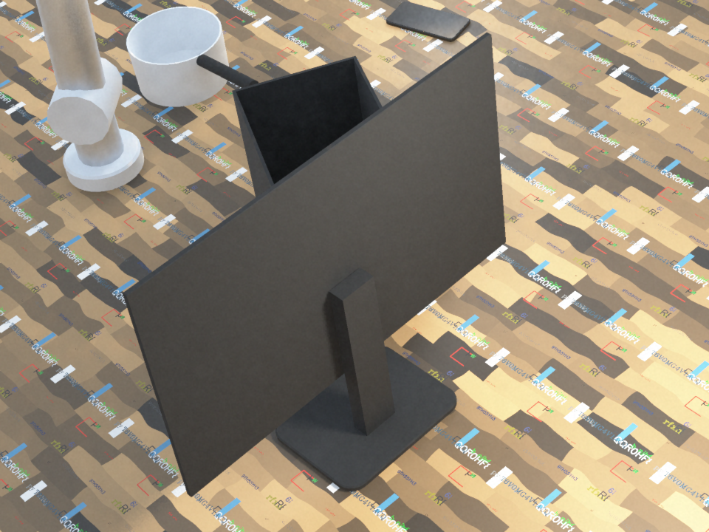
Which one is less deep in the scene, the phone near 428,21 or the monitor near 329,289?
the monitor
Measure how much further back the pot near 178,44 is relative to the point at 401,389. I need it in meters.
0.64m
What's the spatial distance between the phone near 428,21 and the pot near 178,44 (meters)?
0.46m
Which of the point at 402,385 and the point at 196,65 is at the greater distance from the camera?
the point at 196,65
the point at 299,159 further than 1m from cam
yes
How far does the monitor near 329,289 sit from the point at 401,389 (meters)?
0.29m
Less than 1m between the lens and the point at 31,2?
no
